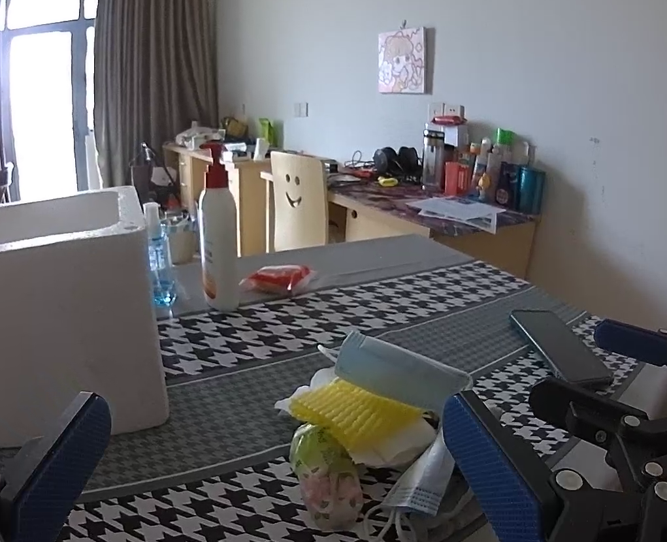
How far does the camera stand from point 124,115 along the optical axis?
311.7 cm

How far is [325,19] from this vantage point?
6.414 ft

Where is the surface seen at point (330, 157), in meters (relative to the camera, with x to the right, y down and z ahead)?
(-0.008, -0.635, 2.192)

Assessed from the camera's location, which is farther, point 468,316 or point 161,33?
point 161,33

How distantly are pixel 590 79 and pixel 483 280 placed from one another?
89.1 cm

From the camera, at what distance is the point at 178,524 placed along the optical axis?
200 millimetres

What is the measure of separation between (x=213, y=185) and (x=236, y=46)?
3212 millimetres

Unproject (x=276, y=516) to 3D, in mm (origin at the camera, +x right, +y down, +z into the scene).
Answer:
(-31, 155, 218)

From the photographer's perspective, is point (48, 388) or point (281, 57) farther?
point (281, 57)

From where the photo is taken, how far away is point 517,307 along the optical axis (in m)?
0.535

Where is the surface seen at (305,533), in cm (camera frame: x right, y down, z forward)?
(-1.2, 16.0, 20.8)

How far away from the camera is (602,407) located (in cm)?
12.0

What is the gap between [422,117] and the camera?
1.587 m

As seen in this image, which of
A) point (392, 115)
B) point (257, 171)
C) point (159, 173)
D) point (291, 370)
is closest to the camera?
point (291, 370)

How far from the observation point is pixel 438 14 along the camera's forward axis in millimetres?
1357

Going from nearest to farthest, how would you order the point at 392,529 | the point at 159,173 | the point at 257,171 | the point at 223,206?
the point at 392,529, the point at 223,206, the point at 257,171, the point at 159,173

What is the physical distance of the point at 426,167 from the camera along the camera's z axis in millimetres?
1373

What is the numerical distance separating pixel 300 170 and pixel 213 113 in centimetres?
277.7

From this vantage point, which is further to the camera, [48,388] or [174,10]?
[174,10]

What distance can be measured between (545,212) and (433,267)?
800mm

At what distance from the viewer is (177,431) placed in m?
0.278

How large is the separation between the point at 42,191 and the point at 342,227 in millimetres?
3274

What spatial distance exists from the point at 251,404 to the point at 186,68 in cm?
384.7
